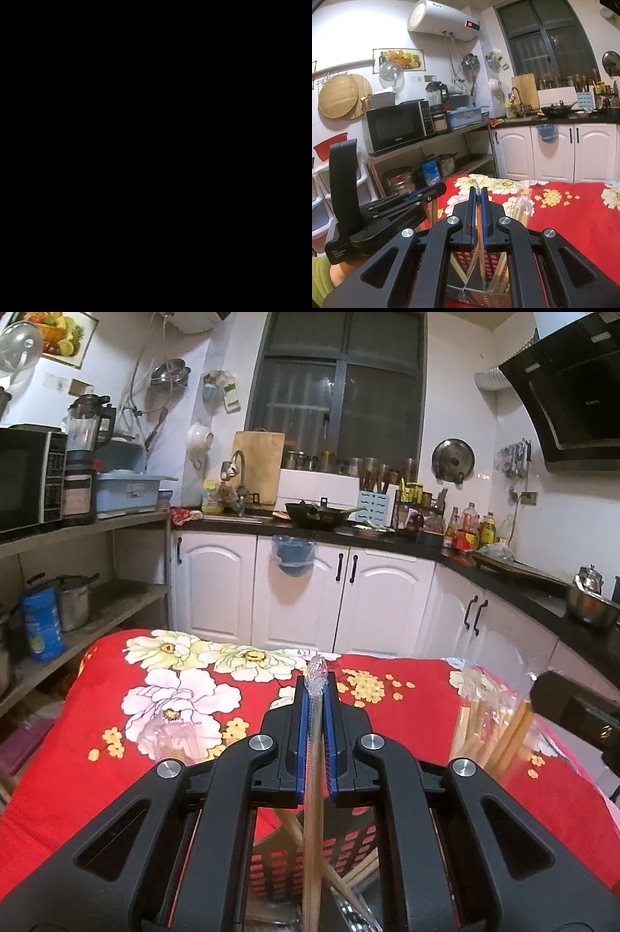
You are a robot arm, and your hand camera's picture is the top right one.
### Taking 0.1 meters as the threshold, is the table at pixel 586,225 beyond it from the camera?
yes

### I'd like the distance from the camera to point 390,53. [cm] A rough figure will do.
103 centimeters

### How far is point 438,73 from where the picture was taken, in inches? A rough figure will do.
57 inches

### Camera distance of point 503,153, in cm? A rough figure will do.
150 centimeters

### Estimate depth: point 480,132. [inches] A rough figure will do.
63 inches

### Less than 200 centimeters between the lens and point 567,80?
yes

